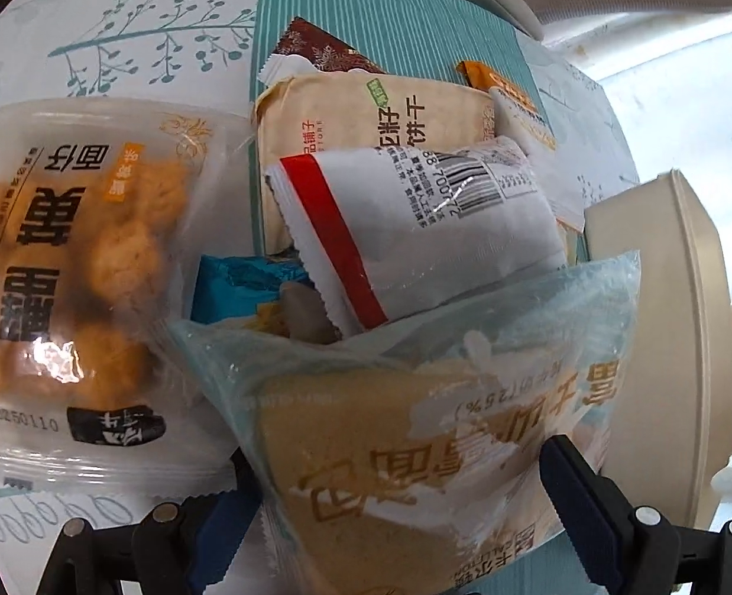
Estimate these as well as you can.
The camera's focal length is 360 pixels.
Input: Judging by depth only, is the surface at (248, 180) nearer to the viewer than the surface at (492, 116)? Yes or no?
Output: Yes
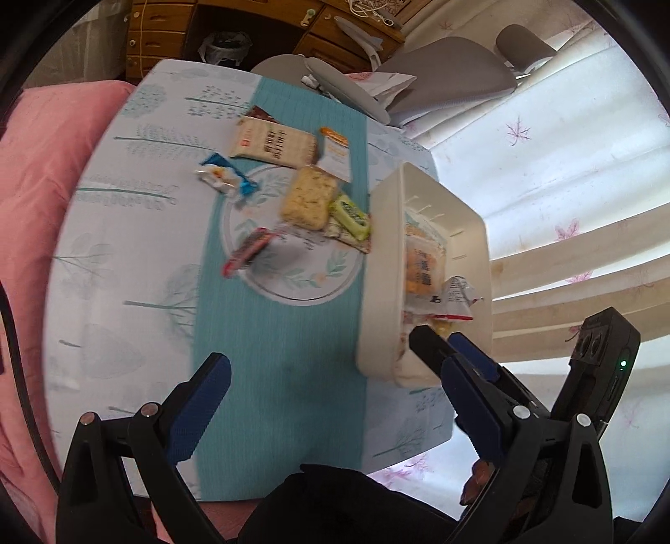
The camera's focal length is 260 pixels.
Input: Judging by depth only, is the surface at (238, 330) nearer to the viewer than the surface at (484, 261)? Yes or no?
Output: Yes
